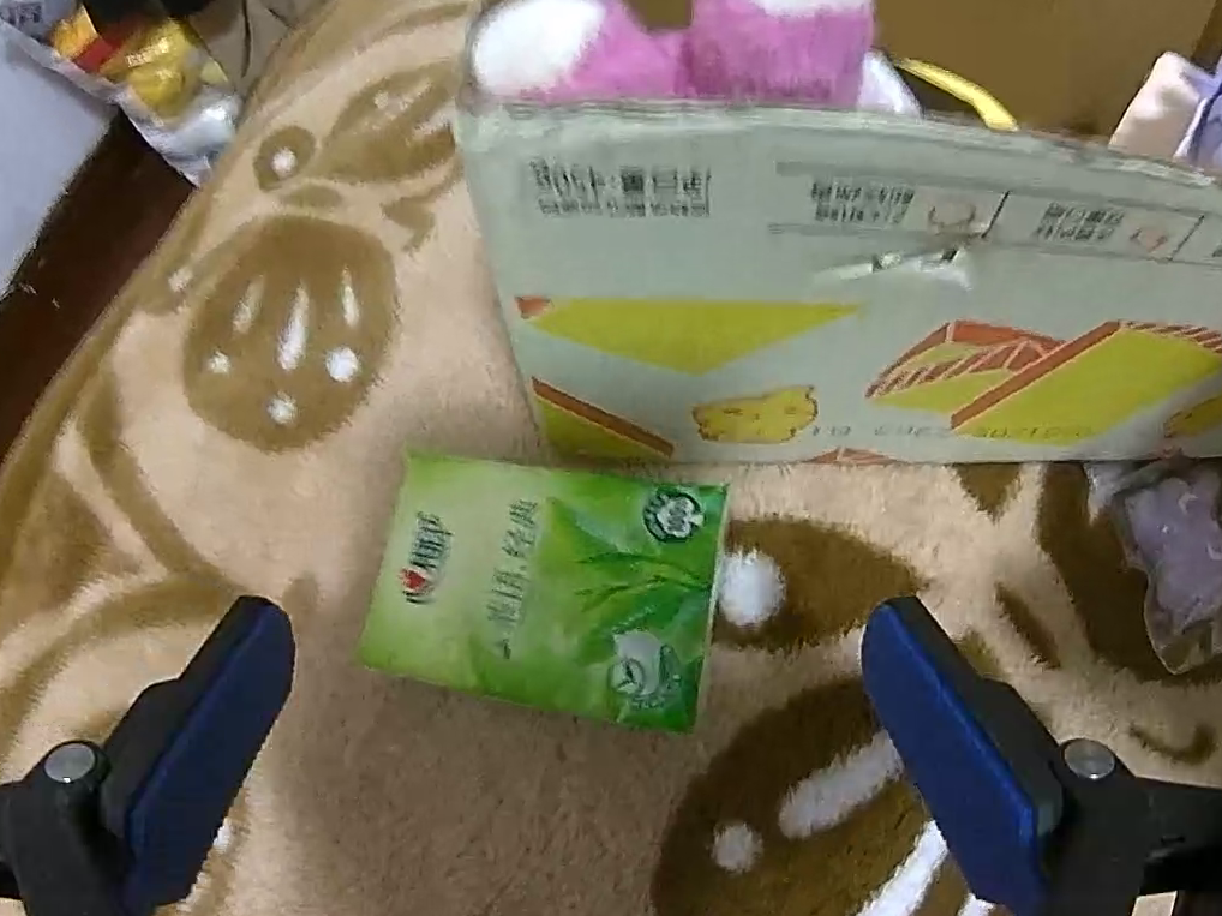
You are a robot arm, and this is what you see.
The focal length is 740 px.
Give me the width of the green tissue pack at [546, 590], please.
5.1 centimeters
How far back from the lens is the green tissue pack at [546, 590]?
14.7 centimeters
